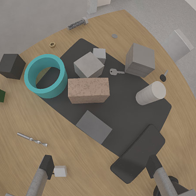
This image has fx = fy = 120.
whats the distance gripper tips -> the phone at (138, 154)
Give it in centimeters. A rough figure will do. about 19 centimeters
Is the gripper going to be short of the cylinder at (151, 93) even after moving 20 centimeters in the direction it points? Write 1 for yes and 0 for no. 0
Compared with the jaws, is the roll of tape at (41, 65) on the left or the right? left
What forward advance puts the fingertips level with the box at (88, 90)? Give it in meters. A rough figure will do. about 0.12 meters
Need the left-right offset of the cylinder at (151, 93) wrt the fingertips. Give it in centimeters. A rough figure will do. right 11 centimeters
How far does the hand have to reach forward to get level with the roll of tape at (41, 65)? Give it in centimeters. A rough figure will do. about 19 centimeters
